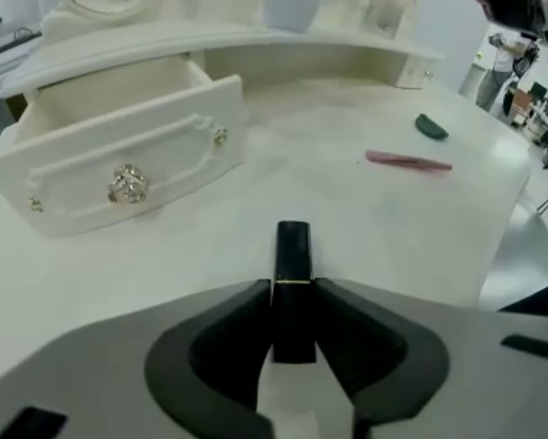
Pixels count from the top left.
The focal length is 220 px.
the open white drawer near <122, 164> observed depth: 4.6 inches
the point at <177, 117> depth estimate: 4.7 inches
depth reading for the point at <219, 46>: 6.0 inches
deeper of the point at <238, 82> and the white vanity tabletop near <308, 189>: the white vanity tabletop near <308, 189>
